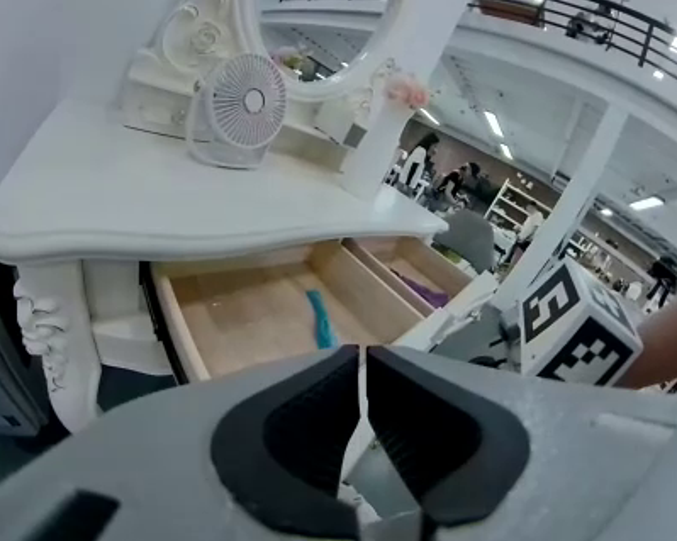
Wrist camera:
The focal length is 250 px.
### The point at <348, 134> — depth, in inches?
about 22.7 inches

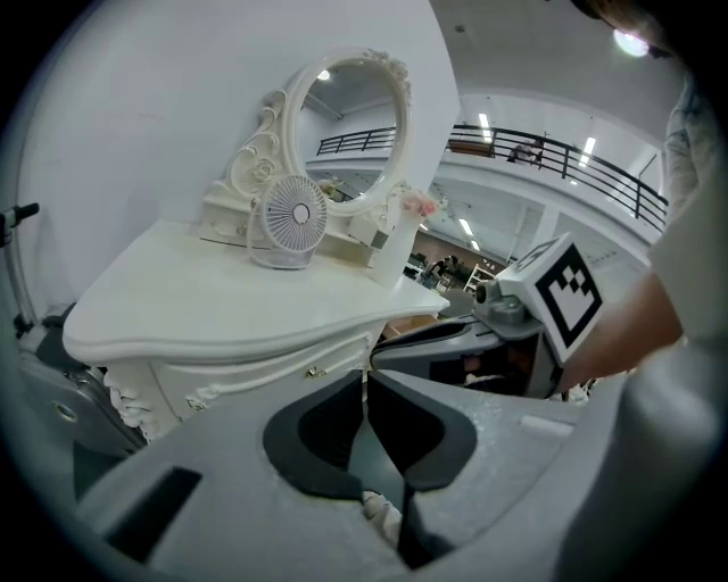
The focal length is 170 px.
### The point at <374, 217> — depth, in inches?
about 29.2 inches

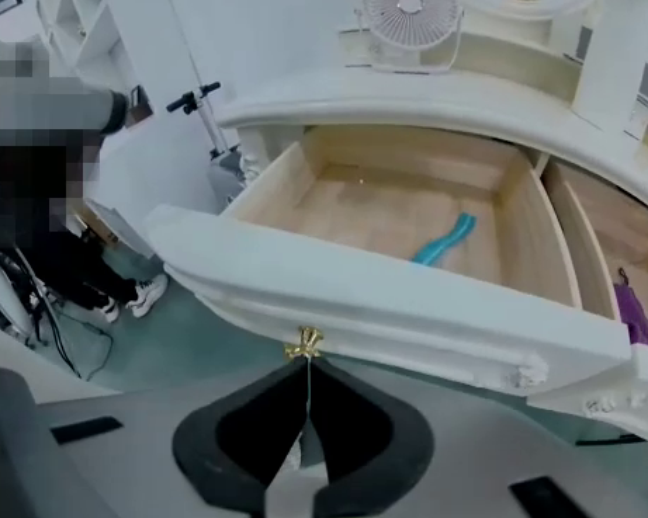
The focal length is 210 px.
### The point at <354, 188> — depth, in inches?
about 12.2 inches

